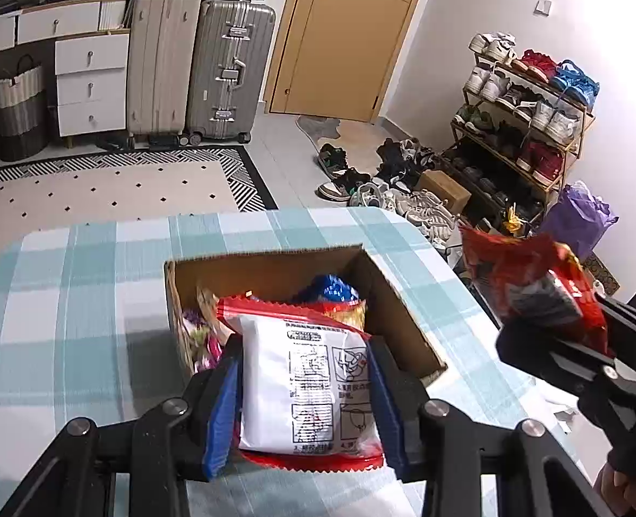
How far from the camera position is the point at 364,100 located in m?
2.336

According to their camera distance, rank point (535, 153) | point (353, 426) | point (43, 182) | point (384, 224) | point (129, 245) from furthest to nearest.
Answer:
1. point (535, 153)
2. point (43, 182)
3. point (384, 224)
4. point (129, 245)
5. point (353, 426)

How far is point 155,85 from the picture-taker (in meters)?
1.284

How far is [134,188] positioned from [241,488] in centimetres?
133.2

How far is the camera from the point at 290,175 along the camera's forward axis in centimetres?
160.8

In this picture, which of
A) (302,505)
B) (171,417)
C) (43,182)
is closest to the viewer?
(171,417)

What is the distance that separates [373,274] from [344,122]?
2.224 meters

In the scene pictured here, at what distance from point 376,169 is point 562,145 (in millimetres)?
1052

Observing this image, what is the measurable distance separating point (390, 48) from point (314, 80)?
2.121 ft

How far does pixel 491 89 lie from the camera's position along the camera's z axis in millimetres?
1353

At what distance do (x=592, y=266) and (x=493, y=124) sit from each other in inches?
37.61

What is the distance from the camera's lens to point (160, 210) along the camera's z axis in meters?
1.199

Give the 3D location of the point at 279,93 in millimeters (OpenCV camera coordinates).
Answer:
(-257, -1120, 2055)

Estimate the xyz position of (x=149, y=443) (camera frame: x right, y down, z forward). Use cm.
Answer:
(-3.8, 4.2, 6.0)

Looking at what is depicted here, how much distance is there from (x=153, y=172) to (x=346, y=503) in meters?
1.479

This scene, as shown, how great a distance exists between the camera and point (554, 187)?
4.369 feet

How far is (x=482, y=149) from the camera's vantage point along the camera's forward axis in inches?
66.55

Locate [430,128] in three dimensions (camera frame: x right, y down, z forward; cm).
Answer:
(78.8, -90.5, 210.2)

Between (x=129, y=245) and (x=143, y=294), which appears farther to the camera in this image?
(x=129, y=245)

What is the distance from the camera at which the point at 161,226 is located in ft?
1.496

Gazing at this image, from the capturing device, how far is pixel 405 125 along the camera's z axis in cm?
230.5

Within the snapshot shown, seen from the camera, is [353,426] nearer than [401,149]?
Yes
